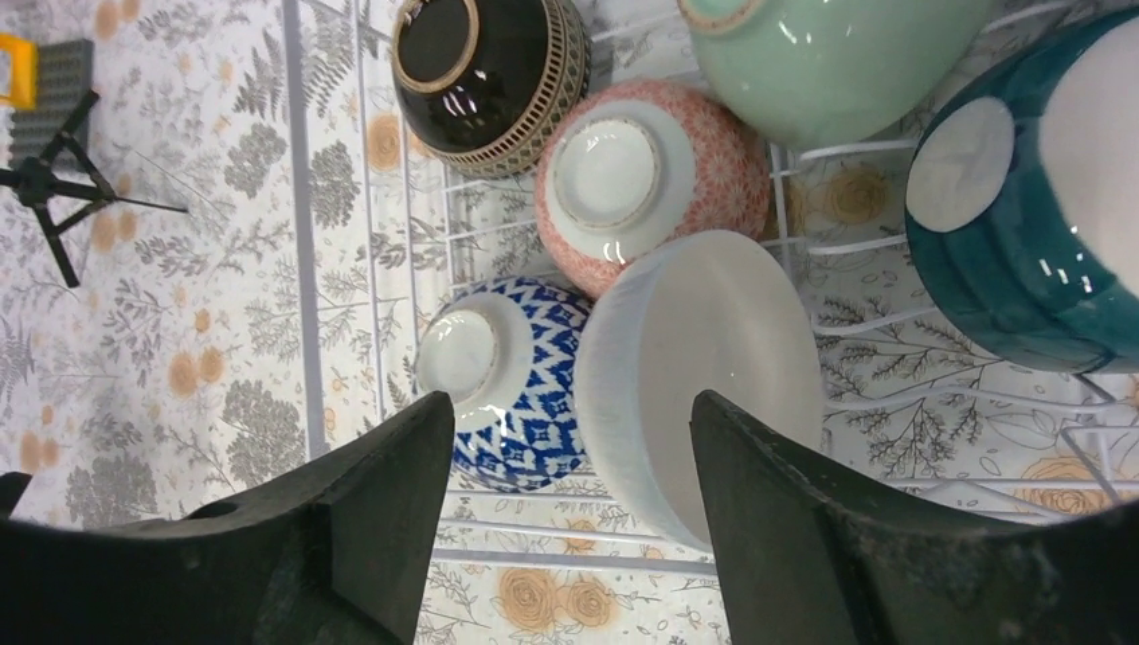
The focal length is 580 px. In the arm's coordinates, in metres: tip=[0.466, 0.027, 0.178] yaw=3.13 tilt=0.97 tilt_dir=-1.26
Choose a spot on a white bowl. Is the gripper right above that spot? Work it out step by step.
White bowl: pixel (697, 325)
Spot straight below the gripper: (620, 389)
Offset right in the picture ~ 0.017 m
Offset up in the picture ~ 0.020 m
Picture right, in the arm's axes = (cos(yaw), sin(yaw)) = (cos(3.13), sin(3.13)) = (-1.000, 0.012)
Picture up, in the arm's axes = (-sin(yaw), cos(yaw)) = (-0.012, -1.000)
Move = offset right * picture right + offset up * picture up = 0.017 * (-1.000, 0.012) + 0.020 * (-0.012, -1.000) = (-0.017, -0.020) m
Target = tip + move = (0.466, 0.027) + (-0.017, -0.020) = (0.449, 0.007) m
Distance to move = sqrt((-0.017)**2 + (-0.020)**2) = 0.026 m
Lined up (within 0.02 m)? 0.026 >= 0.02, so no
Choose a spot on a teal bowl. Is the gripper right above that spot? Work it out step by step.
Teal bowl: pixel (1022, 187)
Spot straight below the gripper: (620, 389)
Offset right in the picture ~ 0.108 m
Offset up in the picture ~ 0.057 m
Picture right, in the arm's axes = (cos(yaw), sin(yaw)) = (cos(3.13), sin(3.13)) = (-1.000, 0.012)
Picture up, in the arm's axes = (-sin(yaw), cos(yaw)) = (-0.012, -1.000)
Move = offset right * picture right + offset up * picture up = 0.108 * (-1.000, 0.012) + 0.057 * (-0.012, -1.000) = (-0.109, -0.056) m
Target = tip + move = (0.466, 0.027) + (-0.109, -0.056) = (0.357, -0.029) m
Distance to move = sqrt((-0.109)**2 + (-0.056)**2) = 0.123 m
Lined up (within 0.02 m)? 0.123 >= 0.02, so no
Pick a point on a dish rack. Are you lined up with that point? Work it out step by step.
Dish rack: pixel (793, 249)
Spot straight below the gripper: (620, 389)
Offset right in the picture ~ 0.038 m
Offset up in the picture ~ 0.060 m
Picture right, in the arm's axes = (cos(yaw), sin(yaw)) = (cos(3.13), sin(3.13)) = (-1.000, 0.012)
Picture up, in the arm's axes = (-sin(yaw), cos(yaw)) = (-0.012, -1.000)
Move = offset right * picture right + offset up * picture up = 0.038 * (-1.000, 0.012) + 0.060 * (-0.012, -1.000) = (-0.039, -0.060) m
Target = tip + move = (0.466, 0.027) + (-0.039, -0.060) = (0.427, -0.033) m
Distance to move = sqrt((-0.039)**2 + (-0.060)**2) = 0.072 m
Lined up (within 0.02 m)? 0.072 >= 0.02, so no
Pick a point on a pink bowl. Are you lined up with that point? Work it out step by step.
Pink bowl: pixel (654, 175)
Spot straight below the gripper: (620, 389)
Offset right in the picture ~ -0.006 m (measured in the arm's xy plane; from this camera angle, the point appears right of the landing spot)
Offset up in the picture ~ 0.081 m
Picture right, in the arm's axes = (cos(yaw), sin(yaw)) = (cos(3.13), sin(3.13)) = (-1.000, 0.012)
Picture up, in the arm's axes = (-sin(yaw), cos(yaw)) = (-0.012, -1.000)
Move = offset right * picture right + offset up * picture up = -0.006 * (-1.000, 0.012) + 0.081 * (-0.012, -1.000) = (0.005, -0.081) m
Target = tip + move = (0.466, 0.027) + (0.005, -0.081) = (0.471, -0.054) m
Distance to move = sqrt(0.005**2 + (-0.081)**2) = 0.081 m
Lined up (within 0.02 m)? 0.081 >= 0.02, so no
